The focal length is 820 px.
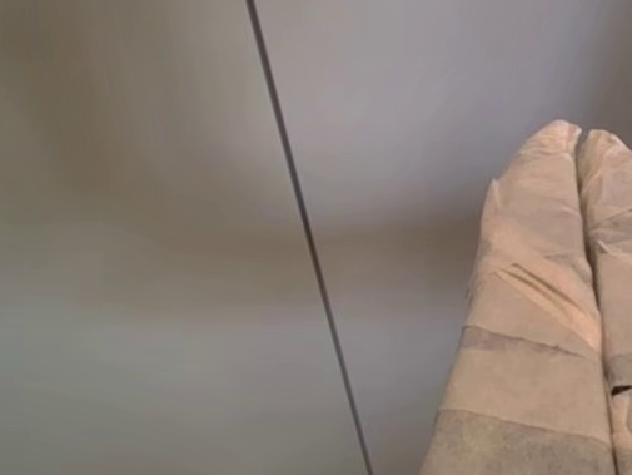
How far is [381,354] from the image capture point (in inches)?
26.31

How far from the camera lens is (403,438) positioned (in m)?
0.771

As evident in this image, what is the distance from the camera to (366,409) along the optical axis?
0.727 m

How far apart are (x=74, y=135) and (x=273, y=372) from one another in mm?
266

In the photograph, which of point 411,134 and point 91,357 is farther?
point 91,357

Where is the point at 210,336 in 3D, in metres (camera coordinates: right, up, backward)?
(-0.073, -0.071, -0.629)

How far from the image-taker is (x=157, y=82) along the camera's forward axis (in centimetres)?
46.3

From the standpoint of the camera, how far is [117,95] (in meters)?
0.468

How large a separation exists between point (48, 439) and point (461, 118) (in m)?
0.426

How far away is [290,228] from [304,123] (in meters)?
0.088

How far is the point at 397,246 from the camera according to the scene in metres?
0.574

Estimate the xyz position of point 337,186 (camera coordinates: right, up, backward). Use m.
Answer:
(0.014, 0.033, -0.529)

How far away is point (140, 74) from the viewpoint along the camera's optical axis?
1.502 ft

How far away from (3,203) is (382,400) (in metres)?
0.346

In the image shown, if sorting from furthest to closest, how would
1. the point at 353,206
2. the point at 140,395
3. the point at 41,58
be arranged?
1. the point at 140,395
2. the point at 353,206
3. the point at 41,58

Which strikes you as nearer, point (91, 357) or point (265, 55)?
point (265, 55)

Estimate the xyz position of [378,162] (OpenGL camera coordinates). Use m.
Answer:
(0.038, 0.047, -0.515)

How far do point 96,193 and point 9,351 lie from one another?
0.533 feet

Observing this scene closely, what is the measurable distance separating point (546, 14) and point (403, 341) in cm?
30.6

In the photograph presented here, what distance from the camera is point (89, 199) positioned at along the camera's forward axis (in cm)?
52.1

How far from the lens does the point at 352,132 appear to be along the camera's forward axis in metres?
0.497

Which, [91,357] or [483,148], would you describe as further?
[91,357]

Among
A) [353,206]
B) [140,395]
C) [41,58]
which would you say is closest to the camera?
[41,58]
